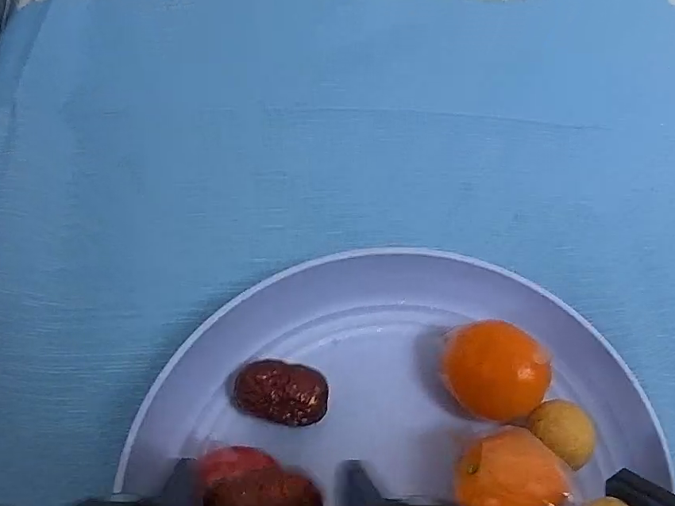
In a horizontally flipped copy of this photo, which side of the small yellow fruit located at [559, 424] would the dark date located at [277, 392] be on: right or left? right
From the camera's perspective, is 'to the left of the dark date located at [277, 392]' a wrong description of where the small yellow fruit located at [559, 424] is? yes
